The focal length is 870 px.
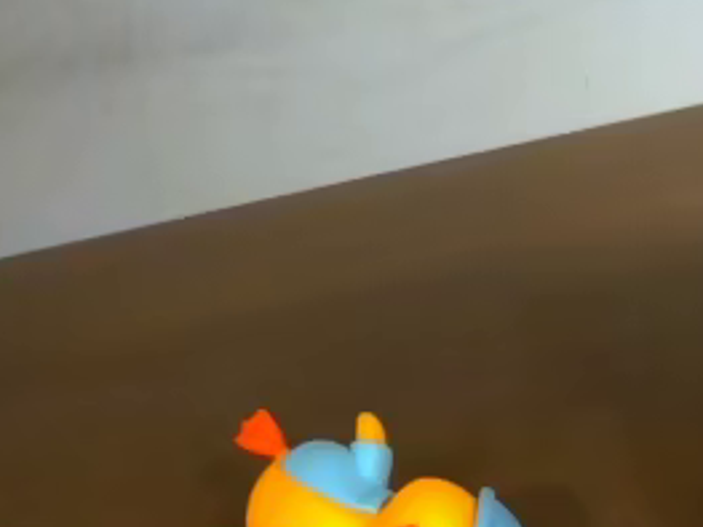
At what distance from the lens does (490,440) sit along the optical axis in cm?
35.7

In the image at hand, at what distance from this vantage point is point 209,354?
0.475 metres

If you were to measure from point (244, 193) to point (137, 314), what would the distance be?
0.141 m

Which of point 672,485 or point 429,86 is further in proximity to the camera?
point 429,86

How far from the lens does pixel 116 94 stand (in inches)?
23.82

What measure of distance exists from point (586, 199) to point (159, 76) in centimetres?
29.5

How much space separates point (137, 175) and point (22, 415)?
217mm

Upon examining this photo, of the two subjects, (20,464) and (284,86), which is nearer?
(20,464)

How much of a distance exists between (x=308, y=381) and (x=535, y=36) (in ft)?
0.988

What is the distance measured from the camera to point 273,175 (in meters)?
0.632

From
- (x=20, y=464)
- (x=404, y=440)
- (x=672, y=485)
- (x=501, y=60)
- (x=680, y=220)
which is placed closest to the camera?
(x=672, y=485)

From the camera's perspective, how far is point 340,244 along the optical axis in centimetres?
54.7

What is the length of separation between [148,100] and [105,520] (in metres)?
0.318

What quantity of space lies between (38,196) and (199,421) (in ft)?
0.953

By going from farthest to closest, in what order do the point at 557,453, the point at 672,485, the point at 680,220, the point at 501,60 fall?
the point at 501,60 → the point at 680,220 → the point at 557,453 → the point at 672,485

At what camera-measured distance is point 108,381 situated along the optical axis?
47.6 centimetres

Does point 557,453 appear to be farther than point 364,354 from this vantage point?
No

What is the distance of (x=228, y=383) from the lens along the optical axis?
0.444 metres

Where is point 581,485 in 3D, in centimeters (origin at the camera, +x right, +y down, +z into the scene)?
(8.8, 8.5, 32.2)

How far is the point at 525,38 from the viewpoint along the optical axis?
0.585 m

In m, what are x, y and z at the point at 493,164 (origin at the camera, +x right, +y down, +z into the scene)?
(0.100, -0.068, 0.597)

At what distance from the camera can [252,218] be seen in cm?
61.9

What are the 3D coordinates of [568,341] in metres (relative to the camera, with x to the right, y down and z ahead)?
(0.103, 0.037, 0.401)
